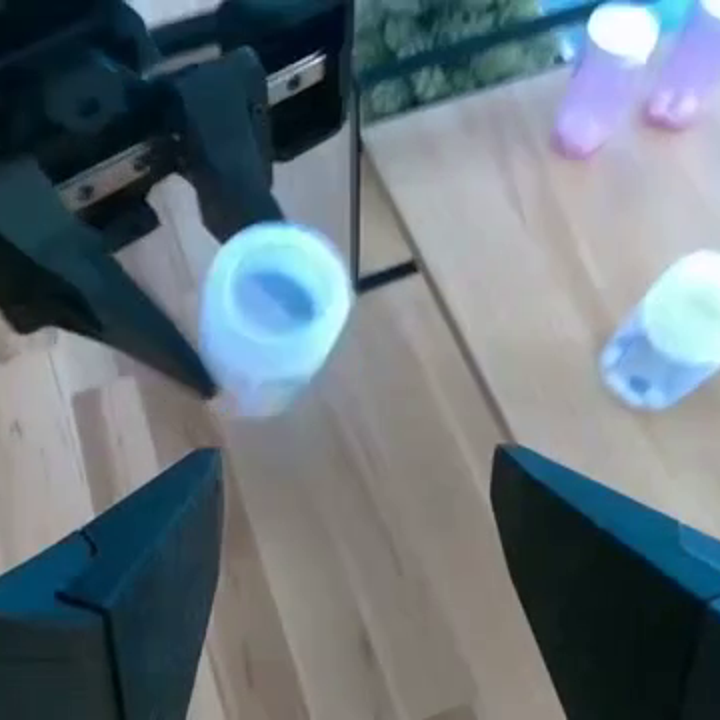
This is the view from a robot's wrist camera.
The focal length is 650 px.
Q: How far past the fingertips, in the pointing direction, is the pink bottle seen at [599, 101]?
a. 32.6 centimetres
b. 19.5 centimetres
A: b. 19.5 centimetres
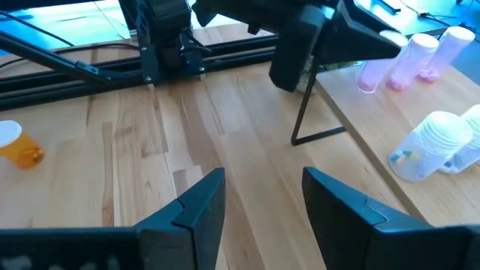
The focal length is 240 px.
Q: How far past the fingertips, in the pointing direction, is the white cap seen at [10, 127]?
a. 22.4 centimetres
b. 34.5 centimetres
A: a. 22.4 centimetres
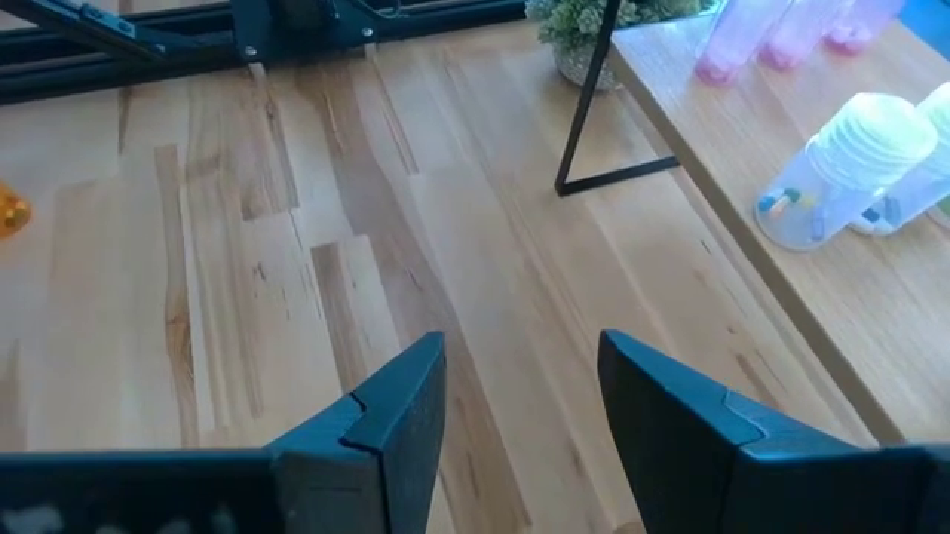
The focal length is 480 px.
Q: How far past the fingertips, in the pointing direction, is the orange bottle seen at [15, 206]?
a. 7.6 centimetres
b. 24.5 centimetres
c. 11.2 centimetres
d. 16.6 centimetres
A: b. 24.5 centimetres
